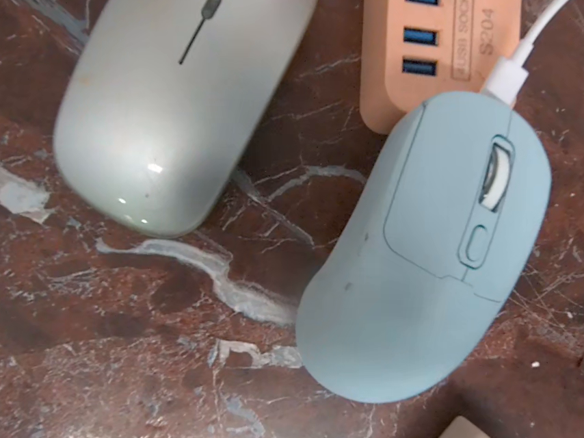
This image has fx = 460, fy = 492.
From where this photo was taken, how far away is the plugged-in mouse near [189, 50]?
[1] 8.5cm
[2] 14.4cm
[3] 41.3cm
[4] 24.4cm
2
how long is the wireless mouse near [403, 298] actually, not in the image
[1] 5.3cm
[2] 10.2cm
2
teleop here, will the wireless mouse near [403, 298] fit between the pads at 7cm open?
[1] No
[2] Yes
2
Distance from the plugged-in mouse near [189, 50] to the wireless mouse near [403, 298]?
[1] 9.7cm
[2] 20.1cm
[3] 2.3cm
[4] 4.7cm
1
